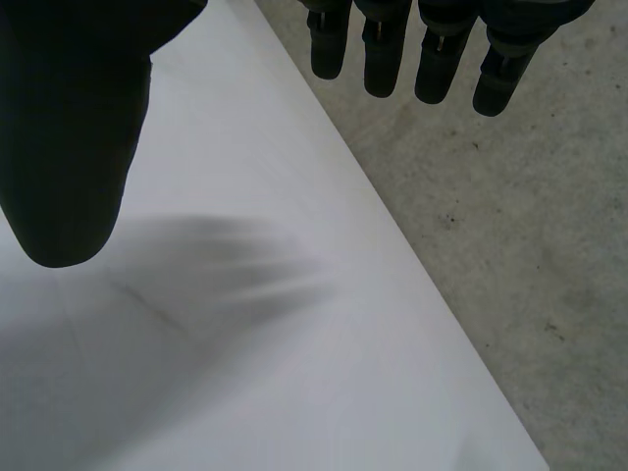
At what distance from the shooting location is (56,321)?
0.146 m

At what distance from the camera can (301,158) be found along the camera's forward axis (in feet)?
1.491

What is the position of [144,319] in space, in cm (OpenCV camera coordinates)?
(-7.6, 4.0, 17.6)

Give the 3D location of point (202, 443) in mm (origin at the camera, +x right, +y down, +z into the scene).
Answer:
(-46, 89, 163)

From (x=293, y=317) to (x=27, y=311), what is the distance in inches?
6.13

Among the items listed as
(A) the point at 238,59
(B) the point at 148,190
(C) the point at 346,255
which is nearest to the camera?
(B) the point at 148,190

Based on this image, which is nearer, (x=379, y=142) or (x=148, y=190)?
(x=148, y=190)

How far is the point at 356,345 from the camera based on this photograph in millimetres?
305

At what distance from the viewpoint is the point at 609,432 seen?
0.502 meters

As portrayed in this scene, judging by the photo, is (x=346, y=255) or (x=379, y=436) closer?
(x=379, y=436)

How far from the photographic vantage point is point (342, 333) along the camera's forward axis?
300mm

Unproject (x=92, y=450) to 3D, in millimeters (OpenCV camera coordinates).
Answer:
(-75, 75, 131)

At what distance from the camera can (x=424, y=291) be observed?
0.539 meters

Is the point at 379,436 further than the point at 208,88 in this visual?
No

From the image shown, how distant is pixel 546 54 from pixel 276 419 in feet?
1.954

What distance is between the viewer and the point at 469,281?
58.8 cm

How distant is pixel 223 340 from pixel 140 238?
0.069m

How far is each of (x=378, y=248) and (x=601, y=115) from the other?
347 millimetres

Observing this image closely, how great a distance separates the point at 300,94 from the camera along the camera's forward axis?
0.635 meters

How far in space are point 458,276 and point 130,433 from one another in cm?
54.1

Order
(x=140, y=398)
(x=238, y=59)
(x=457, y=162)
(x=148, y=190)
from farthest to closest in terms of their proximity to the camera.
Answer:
(x=457, y=162)
(x=238, y=59)
(x=148, y=190)
(x=140, y=398)

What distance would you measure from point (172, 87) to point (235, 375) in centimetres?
23.8

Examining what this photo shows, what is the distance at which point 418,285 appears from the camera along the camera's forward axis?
53.6 centimetres
